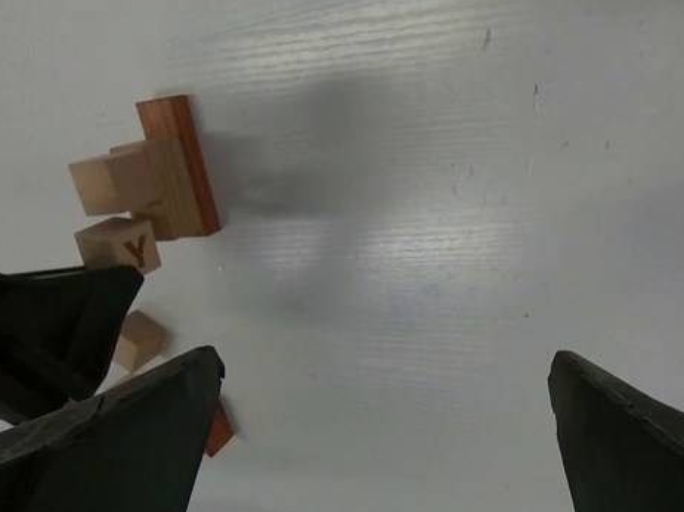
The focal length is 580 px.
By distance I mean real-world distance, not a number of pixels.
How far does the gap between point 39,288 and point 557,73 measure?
0.873 feet

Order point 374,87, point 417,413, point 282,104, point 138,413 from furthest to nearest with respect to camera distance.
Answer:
point 417,413 > point 282,104 > point 374,87 > point 138,413

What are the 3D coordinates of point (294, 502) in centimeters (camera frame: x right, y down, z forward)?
(-3.9, 20.5, 47.7)

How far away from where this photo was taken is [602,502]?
10.3cm

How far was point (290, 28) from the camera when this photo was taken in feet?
1.095

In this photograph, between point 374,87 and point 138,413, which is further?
point 374,87

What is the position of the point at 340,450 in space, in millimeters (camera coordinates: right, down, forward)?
(-1, 147, 432)

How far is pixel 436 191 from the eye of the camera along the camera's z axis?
0.327m

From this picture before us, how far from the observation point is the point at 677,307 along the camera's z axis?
11.29 inches

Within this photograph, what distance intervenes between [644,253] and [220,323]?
294 millimetres

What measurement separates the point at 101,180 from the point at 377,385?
211 mm

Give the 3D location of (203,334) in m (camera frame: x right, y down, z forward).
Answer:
(-0.104, 0.060, 0.451)

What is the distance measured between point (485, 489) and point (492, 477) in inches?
0.51

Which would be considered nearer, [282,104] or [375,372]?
[282,104]

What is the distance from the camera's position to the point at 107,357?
0.312 metres

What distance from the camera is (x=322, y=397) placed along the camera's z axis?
42.2 cm

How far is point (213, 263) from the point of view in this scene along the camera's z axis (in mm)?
421

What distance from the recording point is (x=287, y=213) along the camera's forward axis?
1.240 feet

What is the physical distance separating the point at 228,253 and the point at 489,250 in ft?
0.603

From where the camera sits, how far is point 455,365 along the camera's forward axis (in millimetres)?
361

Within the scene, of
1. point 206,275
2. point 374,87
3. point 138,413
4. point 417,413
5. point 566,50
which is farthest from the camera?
point 206,275

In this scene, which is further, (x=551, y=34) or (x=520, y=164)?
(x=520, y=164)

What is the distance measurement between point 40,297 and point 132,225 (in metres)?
0.075
